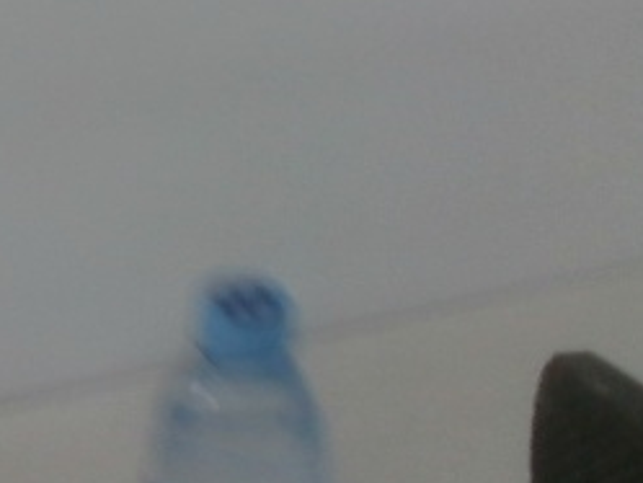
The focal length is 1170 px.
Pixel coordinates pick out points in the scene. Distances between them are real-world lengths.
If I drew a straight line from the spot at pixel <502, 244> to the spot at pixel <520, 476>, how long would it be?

12.6 cm.

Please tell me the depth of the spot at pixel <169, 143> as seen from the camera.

53.7 cm.

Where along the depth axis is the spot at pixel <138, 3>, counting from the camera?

49.0 cm.

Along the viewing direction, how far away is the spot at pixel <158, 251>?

56.9 cm.

